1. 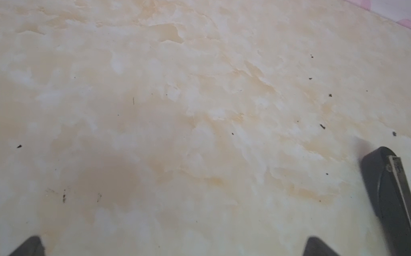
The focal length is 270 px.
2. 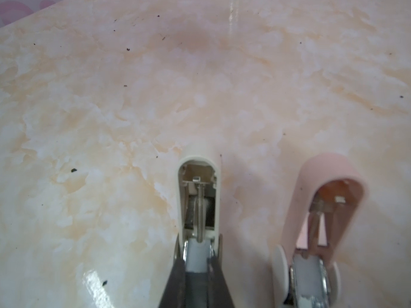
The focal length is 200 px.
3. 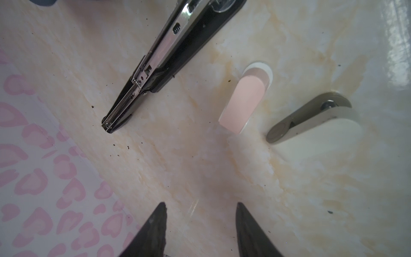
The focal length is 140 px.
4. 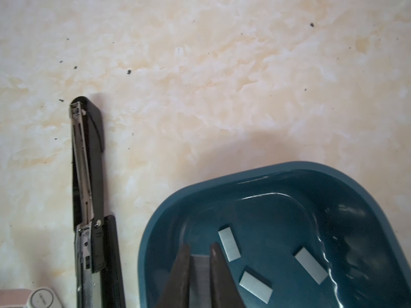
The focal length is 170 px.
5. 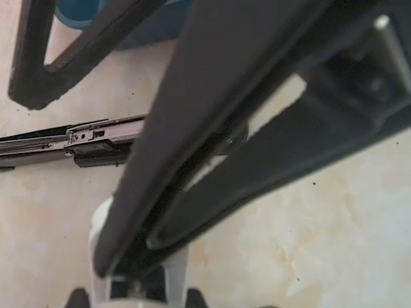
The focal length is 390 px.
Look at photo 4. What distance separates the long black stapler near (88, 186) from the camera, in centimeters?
18.0 cm.

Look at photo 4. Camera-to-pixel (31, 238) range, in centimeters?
20.0 cm.

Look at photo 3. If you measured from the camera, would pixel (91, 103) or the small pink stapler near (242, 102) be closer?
The small pink stapler near (242, 102).

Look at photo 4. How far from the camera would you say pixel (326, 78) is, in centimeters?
20.5 cm.

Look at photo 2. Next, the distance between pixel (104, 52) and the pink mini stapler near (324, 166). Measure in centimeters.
27.6 cm.

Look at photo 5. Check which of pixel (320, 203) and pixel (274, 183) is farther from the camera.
Pixel (320, 203).

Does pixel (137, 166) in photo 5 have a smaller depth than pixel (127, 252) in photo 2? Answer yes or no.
Yes.

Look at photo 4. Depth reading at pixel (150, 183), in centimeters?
19.9 cm.

